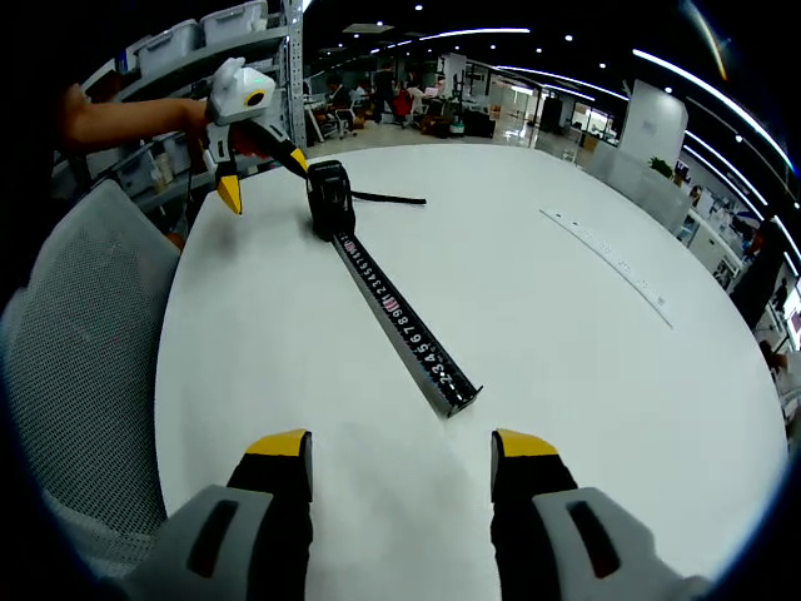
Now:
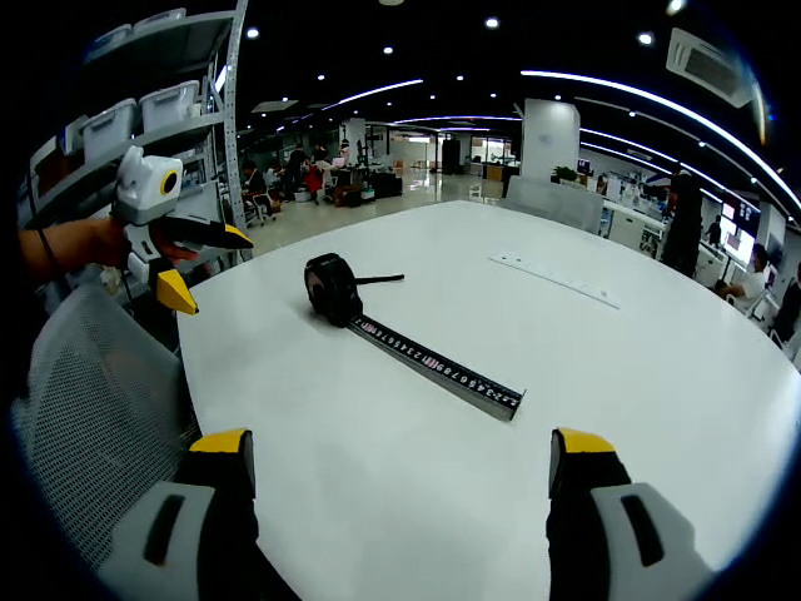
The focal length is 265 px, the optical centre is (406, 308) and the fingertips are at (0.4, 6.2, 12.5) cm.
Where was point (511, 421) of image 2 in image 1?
[448, 419]
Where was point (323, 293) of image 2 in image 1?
[315, 200]
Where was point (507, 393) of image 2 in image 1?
[459, 380]
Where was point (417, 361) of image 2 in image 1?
[376, 297]
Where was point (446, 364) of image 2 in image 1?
[404, 312]
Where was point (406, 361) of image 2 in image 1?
[365, 293]
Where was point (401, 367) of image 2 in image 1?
[360, 298]
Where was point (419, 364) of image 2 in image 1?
[376, 302]
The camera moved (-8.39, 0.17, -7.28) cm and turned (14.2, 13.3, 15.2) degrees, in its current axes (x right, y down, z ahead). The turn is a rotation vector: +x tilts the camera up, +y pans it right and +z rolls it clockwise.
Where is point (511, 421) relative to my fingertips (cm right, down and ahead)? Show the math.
Match in image 1: (448, 419)
Lens distortion: too large to triangulate
Depth by eye ≈ 22.6 cm
Right of the camera ≈ 10.2 cm
Down from the camera ≈ 10.9 cm
From the fingertips = (right, down, depth) − fingertips = (10.2, 10.9, 22.6) − (0.4, 6.2, 12.5) = (9.8, 4.7, 10.1) cm
Between the fingers? no
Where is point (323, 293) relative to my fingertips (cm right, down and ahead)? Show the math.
Match in image 1: (315, 200)
Lens distortion: too large to triangulate
Depth by eye ≈ 33.9 cm
Right of the camera ≈ -11.0 cm
Down from the camera ≈ -2.0 cm
From the fingertips = (right, down, depth) − fingertips = (-11.0, -2.0, 33.9) − (0.4, 6.2, 12.5) = (-11.4, -8.2, 21.4) cm
Between the fingers? no
